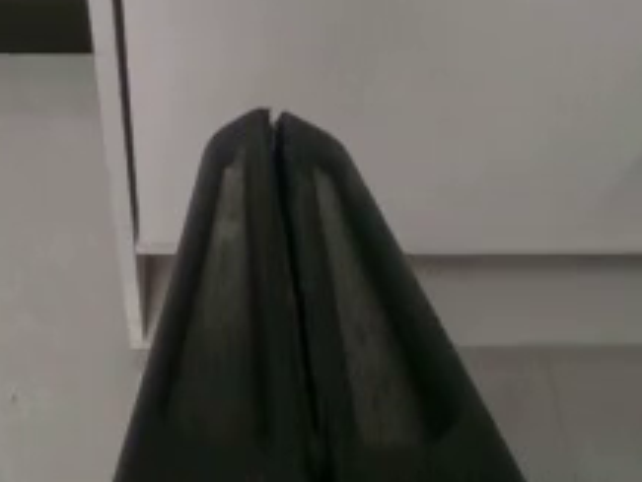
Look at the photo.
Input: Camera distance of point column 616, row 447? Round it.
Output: 63 centimeters
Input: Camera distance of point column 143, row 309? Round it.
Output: 55 centimeters
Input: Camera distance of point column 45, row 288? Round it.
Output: 62 centimeters
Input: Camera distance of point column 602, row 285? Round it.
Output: 66 centimeters
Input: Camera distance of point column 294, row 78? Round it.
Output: 39 centimeters
